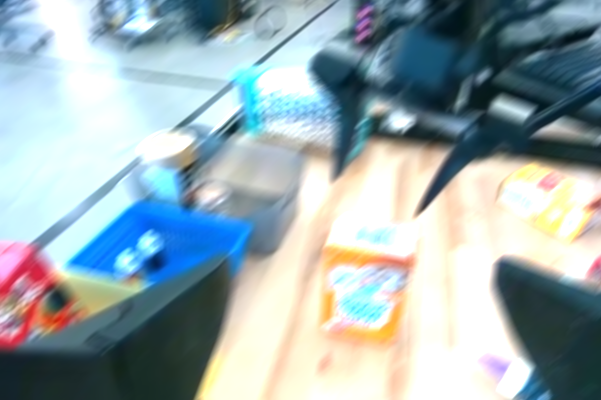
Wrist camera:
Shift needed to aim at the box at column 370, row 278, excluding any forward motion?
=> right by 21mm, down by 108mm
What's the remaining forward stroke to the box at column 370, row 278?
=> 177mm
